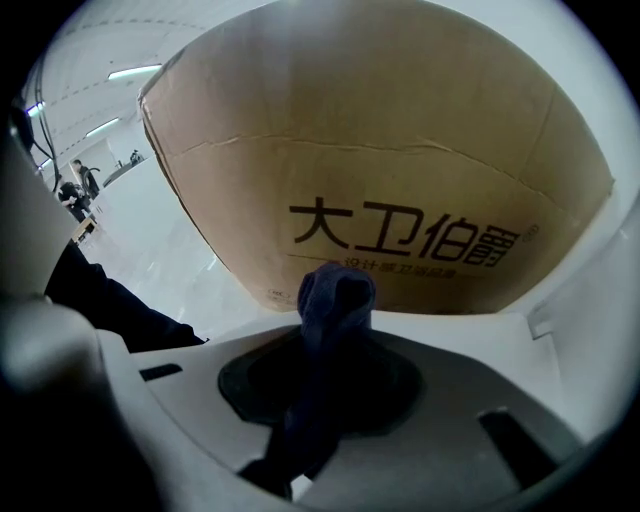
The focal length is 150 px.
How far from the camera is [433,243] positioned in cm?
18.3

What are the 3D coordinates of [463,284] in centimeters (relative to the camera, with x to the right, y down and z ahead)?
(26.9, 6.1, 22.7)

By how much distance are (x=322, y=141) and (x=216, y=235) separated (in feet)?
0.86

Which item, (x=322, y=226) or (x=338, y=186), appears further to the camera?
(x=322, y=226)

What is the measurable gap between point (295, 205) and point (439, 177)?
0.17m

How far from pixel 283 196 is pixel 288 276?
0.18m

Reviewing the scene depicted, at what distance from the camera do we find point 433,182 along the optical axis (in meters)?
0.13

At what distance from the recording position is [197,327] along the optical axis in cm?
49.2

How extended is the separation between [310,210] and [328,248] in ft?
0.22

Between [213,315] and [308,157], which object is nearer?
[308,157]

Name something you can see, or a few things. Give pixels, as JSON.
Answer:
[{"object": "dark blue cloth", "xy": [334, 292]}]

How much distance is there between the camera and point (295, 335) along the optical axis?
0.279 feet

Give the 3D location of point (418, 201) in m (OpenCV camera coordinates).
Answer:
(0.106, -0.058, 0.148)

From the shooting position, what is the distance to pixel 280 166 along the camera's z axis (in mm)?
149

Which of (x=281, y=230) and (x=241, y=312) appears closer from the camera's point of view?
(x=281, y=230)

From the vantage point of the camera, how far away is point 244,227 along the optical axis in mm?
230

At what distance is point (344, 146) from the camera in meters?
0.12

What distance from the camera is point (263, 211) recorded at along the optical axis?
7.86 inches
